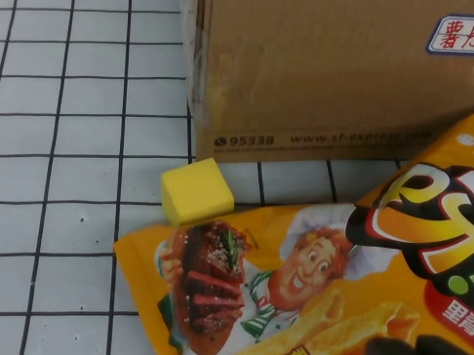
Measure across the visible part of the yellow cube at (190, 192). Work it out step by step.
True size ≈ 4.3 cm
Opposite edges: (162, 200), (226, 183)
Size in pixels = sqrt((226 - 162)^2 + (200 - 183)^2) = 66 px
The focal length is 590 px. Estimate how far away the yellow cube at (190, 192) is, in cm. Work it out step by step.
Distance from the camera = focal length * true size / size in pixels = 590 * 4.3 / 66 = 38.4 cm
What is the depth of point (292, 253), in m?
0.308
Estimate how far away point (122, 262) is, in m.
0.350
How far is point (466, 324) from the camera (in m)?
0.261
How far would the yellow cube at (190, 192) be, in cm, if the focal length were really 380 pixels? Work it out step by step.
Distance from the camera = focal length * true size / size in pixels = 380 * 4.3 / 66 = 24.8 cm
